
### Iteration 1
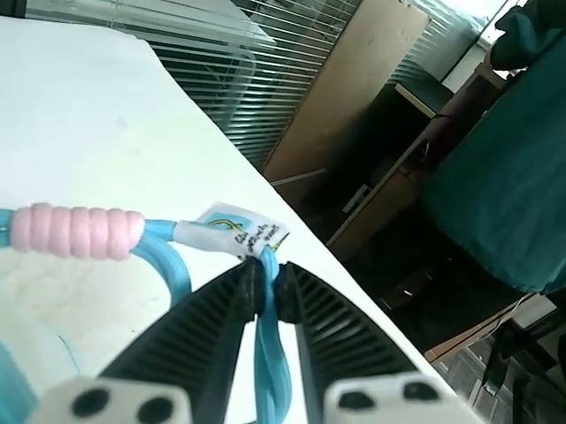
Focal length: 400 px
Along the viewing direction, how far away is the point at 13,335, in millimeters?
277 millimeters.
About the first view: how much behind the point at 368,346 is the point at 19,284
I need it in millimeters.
206 millimeters.

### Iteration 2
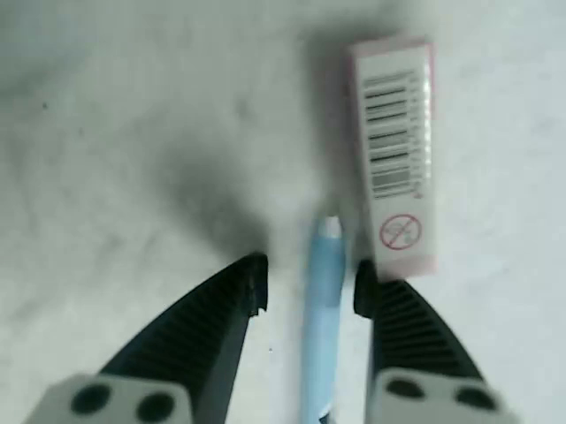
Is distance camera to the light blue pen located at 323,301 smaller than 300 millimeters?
Yes.
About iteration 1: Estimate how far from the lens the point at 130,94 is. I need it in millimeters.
543 millimeters.
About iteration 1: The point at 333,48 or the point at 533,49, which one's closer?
The point at 533,49.
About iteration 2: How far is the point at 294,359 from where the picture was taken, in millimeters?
172 millimeters.
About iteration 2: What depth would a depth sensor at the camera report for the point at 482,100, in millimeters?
124 millimeters.
